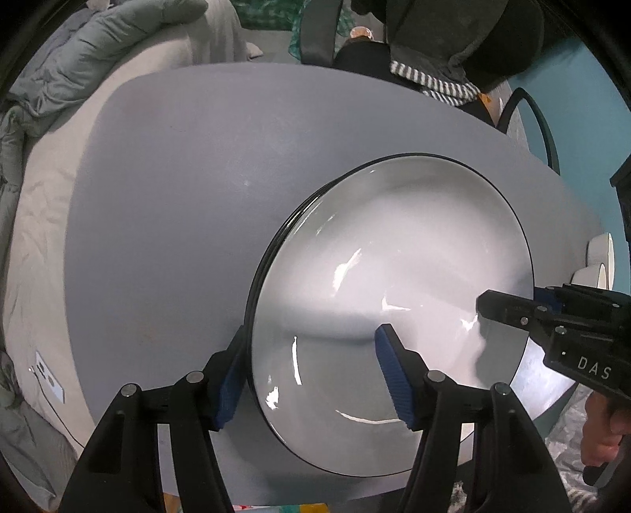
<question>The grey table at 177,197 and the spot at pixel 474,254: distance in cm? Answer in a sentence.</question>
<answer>The grey table at 177,197 and the spot at pixel 474,254 are 19.6 cm apart.</answer>
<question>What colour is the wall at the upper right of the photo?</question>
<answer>The wall is light blue.</answer>
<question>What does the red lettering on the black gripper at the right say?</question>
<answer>The lettering is white; it says DAS.</answer>
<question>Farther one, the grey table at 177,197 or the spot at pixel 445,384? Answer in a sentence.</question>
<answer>Of the grey table at 177,197 and the spot at pixel 445,384, the more remote from the camera is the grey table at 177,197.</answer>
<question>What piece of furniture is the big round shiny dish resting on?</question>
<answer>Table</answer>
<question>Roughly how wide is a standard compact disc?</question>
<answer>A standard compact disc is about 12 centimetres across.</answer>
